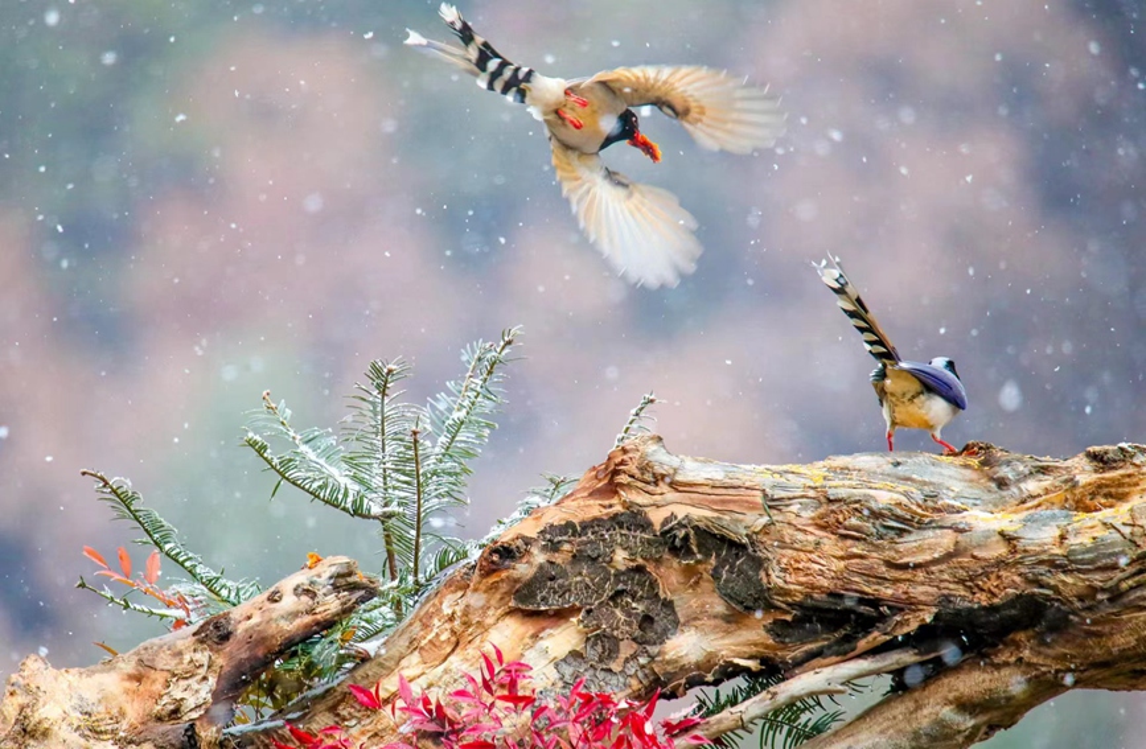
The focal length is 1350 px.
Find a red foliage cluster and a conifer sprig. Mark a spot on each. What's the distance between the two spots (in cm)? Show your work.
Red foliage cluster: pixel (143, 581), depth ≈ 182.0 cm
Conifer sprig: pixel (168, 540), depth ≈ 179.8 cm
Gap across the image ≈ 7.0 cm
Depth gap = 182.0 - 179.8 = 2.2 cm
Distance = sqrt(gap across the image^2 + depth gap^2) = sqrt(7.0^2 + 2.2^2) = 7.3 cm
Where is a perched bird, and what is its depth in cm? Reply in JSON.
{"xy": [899, 375], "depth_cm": 191.7}
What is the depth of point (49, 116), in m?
2.516
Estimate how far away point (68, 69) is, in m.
2.508
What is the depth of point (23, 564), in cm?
244.8
